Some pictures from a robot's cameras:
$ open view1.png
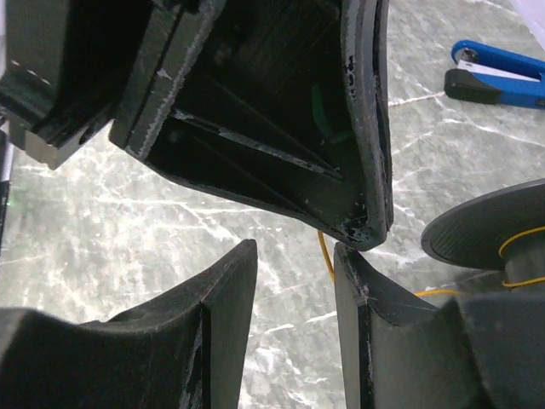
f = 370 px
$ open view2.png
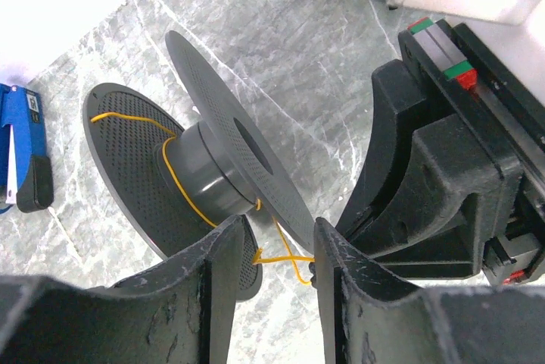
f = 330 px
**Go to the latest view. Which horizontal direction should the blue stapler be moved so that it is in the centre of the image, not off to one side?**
Right.

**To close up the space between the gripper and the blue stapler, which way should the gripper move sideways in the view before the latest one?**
Right.

